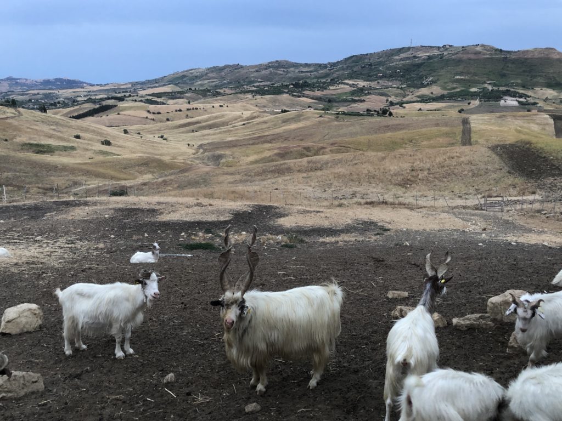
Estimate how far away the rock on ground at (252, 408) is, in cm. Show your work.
Opposite edges: (244, 410), (261, 406)
Physical span ≈ 22.9 cm
Span in the image = √((261 − 244)² + (410 − 406)²) = 17 px
Focal length ≈ 450 px
Depth = focal length × physical span / span in the image = 450 × 22.9 / 17 = 606.2 cm
